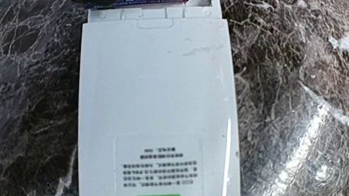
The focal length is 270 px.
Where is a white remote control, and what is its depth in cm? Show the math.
Position in the image: (158, 141)
Edge pixels: (79, 119), (237, 116)
Apparent span = sqrt((237 - 79)^2 + (119 - 116)^2) = 158 px
Physical span: about 5.3 cm
Depth = focal length * physical span / apparent span = 270 * 5.3 / 158 = 9.1 cm
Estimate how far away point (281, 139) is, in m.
0.10
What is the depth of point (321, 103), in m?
0.10
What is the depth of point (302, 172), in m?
0.10
